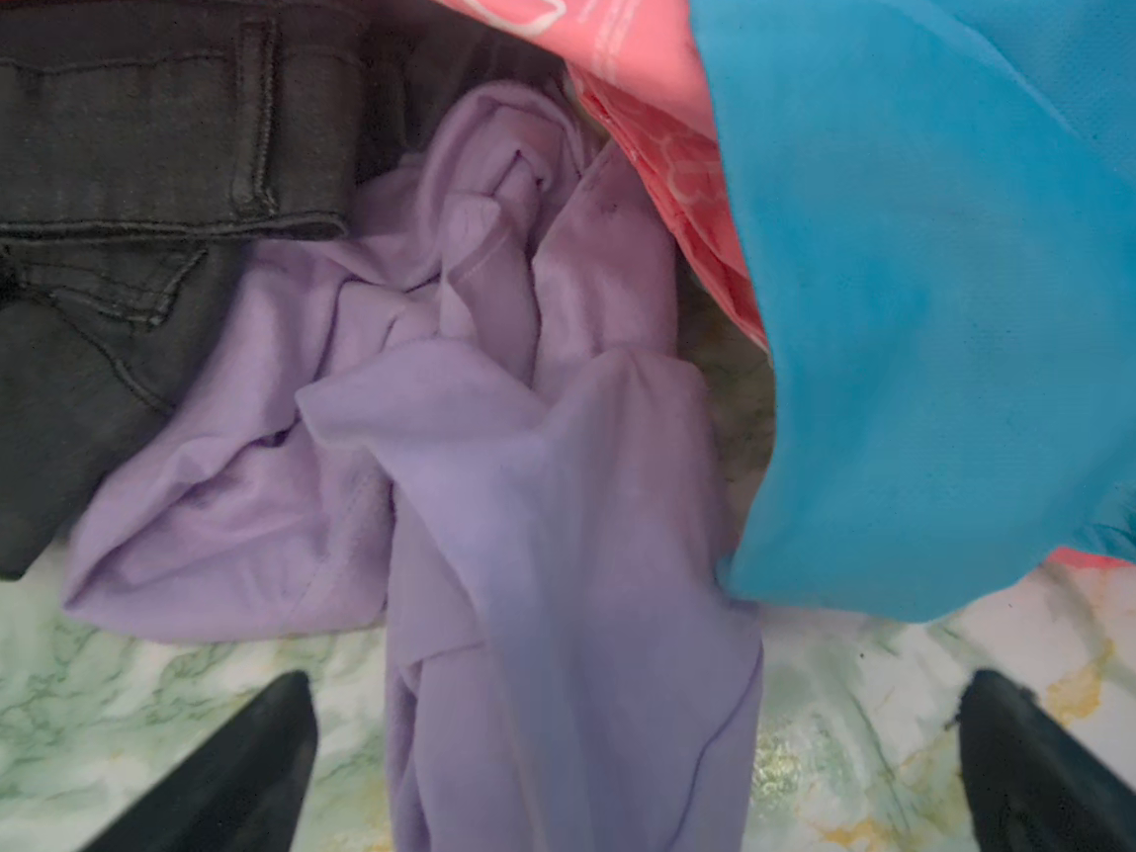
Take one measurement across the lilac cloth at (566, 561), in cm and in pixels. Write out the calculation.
Actual span: about 18.6 cm
Endpoints: (238, 295), (757, 715)
Span in pixels = sqrt((757 - 238)^2 + (715 - 295)^2) = 668 px
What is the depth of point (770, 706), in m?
0.19
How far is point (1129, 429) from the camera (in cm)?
13.7
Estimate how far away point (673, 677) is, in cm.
14.0
